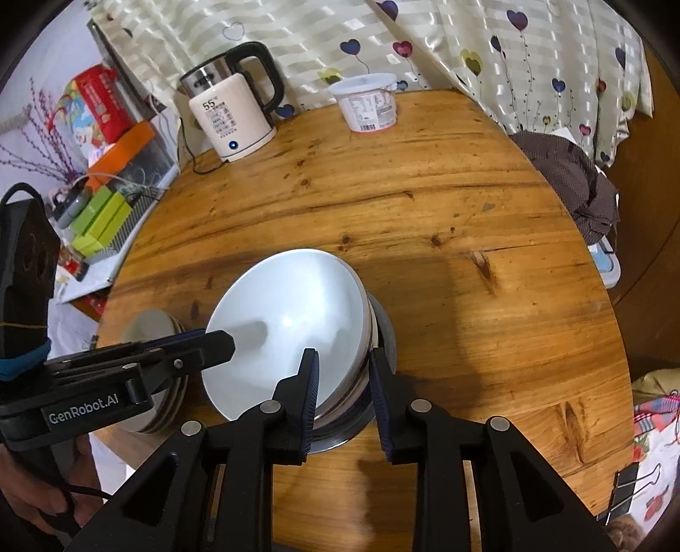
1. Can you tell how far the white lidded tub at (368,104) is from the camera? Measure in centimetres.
33.0
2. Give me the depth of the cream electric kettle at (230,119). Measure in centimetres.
40.7
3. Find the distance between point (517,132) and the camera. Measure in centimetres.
49.4
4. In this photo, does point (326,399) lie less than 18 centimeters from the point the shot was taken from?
Yep.
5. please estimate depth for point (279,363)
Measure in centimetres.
17.0
